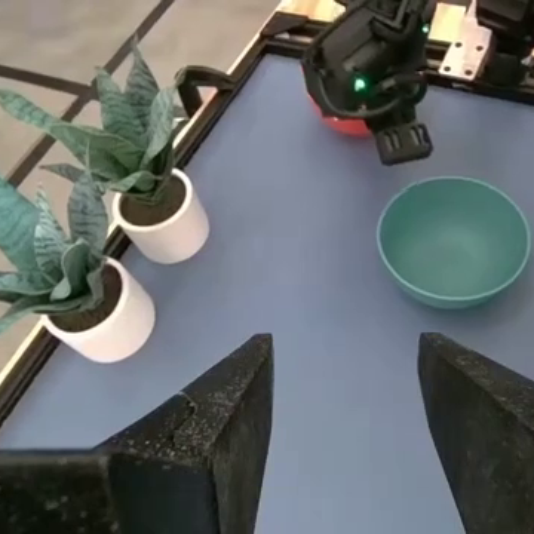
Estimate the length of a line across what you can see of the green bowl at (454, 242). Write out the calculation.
Physical size ≈ 14.6 cm
Opposite edges: (395, 280), (509, 200)
Size in pixels = √((509 - 395)² + (280 - 200)²) = 139 px
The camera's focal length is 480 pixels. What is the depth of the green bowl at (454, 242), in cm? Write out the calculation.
Depth = focal length × physical size / size in pixels = 480 × 14.6 / 139 = 50.4 cm
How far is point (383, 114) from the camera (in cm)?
49.1
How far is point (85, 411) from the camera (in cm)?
51.1
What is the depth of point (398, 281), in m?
0.476
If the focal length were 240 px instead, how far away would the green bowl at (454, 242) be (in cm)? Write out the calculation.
Depth = focal length × physical size / size in pixels = 240 × 14.6 / 139 = 25.2 cm
